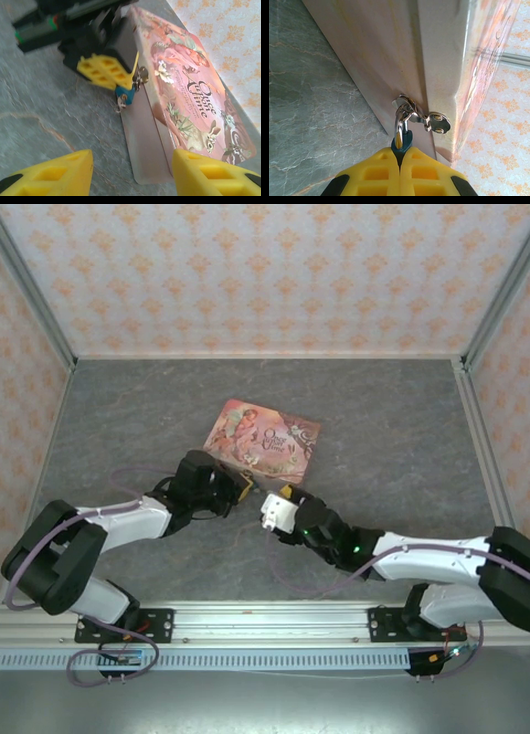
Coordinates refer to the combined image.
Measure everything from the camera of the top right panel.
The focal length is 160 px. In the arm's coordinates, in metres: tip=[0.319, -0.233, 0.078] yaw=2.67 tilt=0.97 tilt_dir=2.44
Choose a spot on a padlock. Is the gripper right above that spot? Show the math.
Padlock: at (403, 142)
Where the gripper would land: (330, 115)
Offset right in the image ~ 0.004 m
Offset up in the image ~ 0.009 m, ignoring height (the point only appears below the landing spot because of the viewpoint)
Image right, in the arm's axes = (cos(yaw), sin(yaw)) = (cos(2.67), sin(2.67)) = (-0.891, 0.454)
Image up, in the arm's axes = (-sin(yaw), cos(yaw)) = (-0.454, -0.891)
Move = offset right * image right + offset up * image up = 0.004 * (-0.891, 0.454) + 0.009 * (-0.454, -0.891) = (-0.008, -0.006) m
New position = tip + move = (0.319, -0.233) + (-0.008, -0.006) = (0.311, -0.239) m
Length of the move = sqrt((-0.008)**2 + (-0.006)**2) = 0.010 m
Lined up (within 0.02 m)? 0.010 < 0.02, so yes
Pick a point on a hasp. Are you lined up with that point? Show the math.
Hasp: at (437, 122)
Where the gripper would land: (330, 115)
Offset right in the image ~ 0.017 m
Offset up in the image ~ 0.021 m, ignoring height (the point only appears below the landing spot because of the viewpoint)
Image right, in the arm's axes = (cos(yaw), sin(yaw)) = (cos(2.67), sin(2.67)) = (-0.891, 0.454)
Image up, in the arm's axes = (-sin(yaw), cos(yaw)) = (-0.454, -0.891)
Move = offset right * image right + offset up * image up = 0.017 * (-0.891, 0.454) + 0.021 * (-0.454, -0.891) = (-0.025, -0.011) m
New position = tip + move = (0.319, -0.233) + (-0.025, -0.011) = (0.294, -0.244) m
Length of the move = sqrt((-0.025)**2 + (-0.011)**2) = 0.027 m
Lined up (within 0.02 m)? 0.027 >= 0.02, so no
